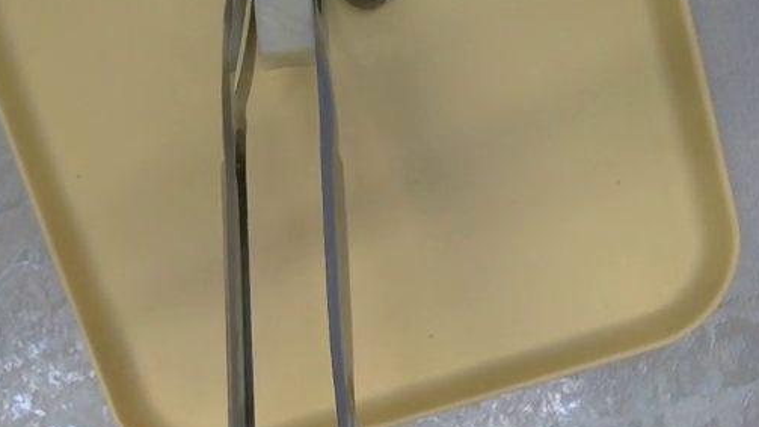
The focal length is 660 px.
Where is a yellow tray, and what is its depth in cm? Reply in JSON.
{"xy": [500, 243], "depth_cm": 22.8}
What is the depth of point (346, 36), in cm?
22.0
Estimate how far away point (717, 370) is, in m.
0.234
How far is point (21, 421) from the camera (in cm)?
25.1
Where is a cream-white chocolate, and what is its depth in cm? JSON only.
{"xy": [284, 24], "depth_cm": 20.6}
